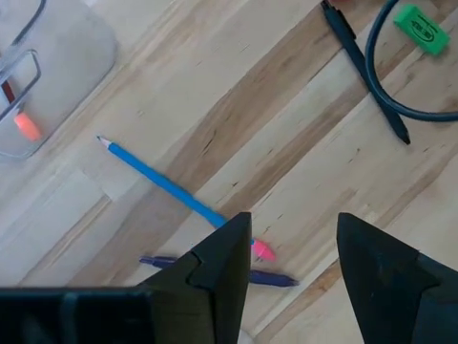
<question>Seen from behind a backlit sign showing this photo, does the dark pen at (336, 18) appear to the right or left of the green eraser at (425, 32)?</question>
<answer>Right.</answer>
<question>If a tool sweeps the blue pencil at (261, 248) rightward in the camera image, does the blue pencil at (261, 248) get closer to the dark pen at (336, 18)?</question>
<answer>Yes.</answer>
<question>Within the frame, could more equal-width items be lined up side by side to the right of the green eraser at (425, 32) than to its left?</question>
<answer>No.</answer>
